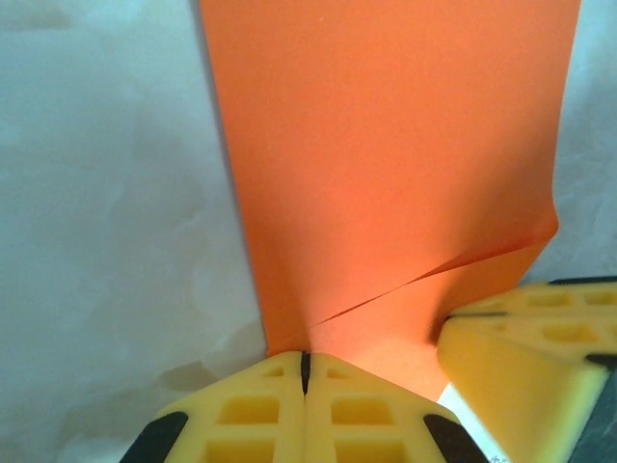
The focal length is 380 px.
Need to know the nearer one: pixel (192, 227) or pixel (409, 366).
Pixel (192, 227) is closer to the camera.

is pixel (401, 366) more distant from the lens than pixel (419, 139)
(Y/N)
Y

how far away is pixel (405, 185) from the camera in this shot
Roughly 9.1 centimetres.

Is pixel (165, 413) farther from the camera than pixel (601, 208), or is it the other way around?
The more distant is pixel (601, 208).

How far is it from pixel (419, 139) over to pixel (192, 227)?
It's about 5.5 centimetres.

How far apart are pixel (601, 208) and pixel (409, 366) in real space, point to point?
Roughly 8.9 centimetres.

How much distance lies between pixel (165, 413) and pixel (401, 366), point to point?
About 7.1 centimetres, straight-line.

